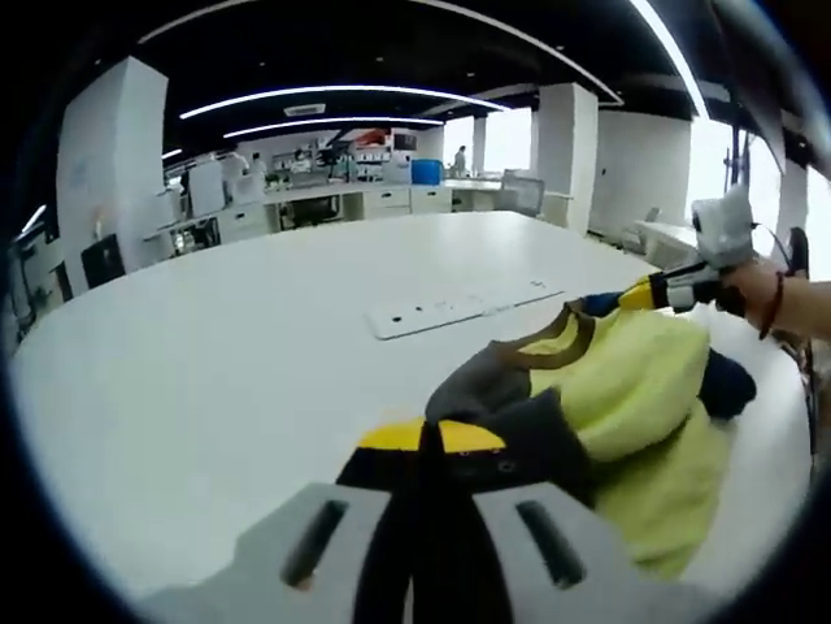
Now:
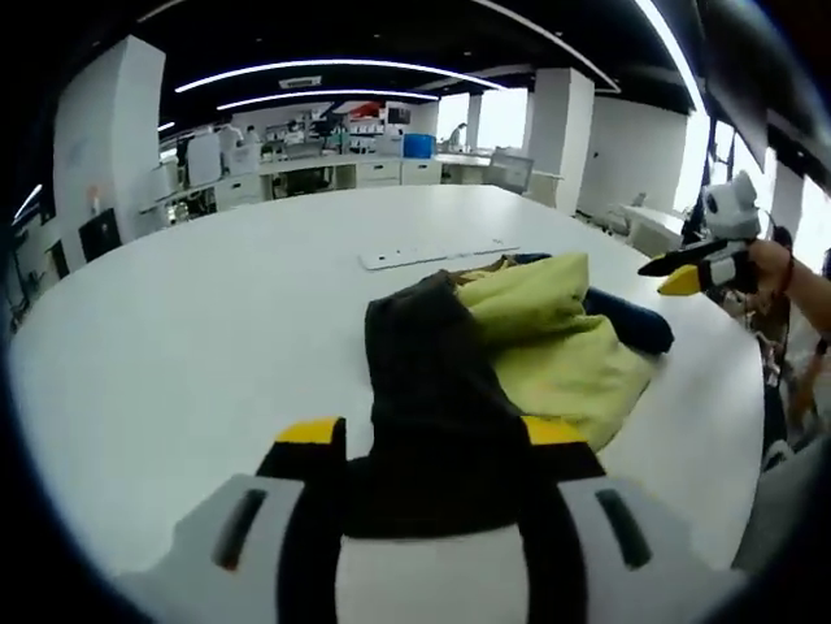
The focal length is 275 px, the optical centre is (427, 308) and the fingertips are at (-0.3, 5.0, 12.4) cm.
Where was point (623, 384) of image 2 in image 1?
[719, 482]
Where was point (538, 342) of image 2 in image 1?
[644, 457]
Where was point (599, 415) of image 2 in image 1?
[695, 532]
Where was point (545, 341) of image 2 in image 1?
[652, 452]
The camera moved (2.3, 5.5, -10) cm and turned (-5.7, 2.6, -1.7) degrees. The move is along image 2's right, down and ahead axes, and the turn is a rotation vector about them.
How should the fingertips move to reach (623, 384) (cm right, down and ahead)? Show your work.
In image 1: (719, 482)
Lens distortion: too large to triangulate
Estimated depth ≈ 19.7 cm
Right of the camera ≈ 18.0 cm
Down from the camera ≈ 7.0 cm
From the fingertips = (right, down, depth) − fingertips = (18.0, 7.0, 19.7) − (-0.3, 5.0, 12.4) = (18.3, 2.0, 7.3) cm
If I closed now, would that point be between the fingertips? no
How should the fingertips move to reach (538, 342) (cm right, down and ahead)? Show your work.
In image 1: (644, 457)
Lens distortion: too large to triangulate
Estimated depth ≈ 24.0 cm
Right of the camera ≈ 10.4 cm
Down from the camera ≈ 3.2 cm
From the fingertips = (right, down, depth) − fingertips = (10.4, 3.2, 24.0) − (-0.3, 5.0, 12.4) = (10.7, -1.8, 11.6) cm
If I closed now, would that point be between the fingertips? no
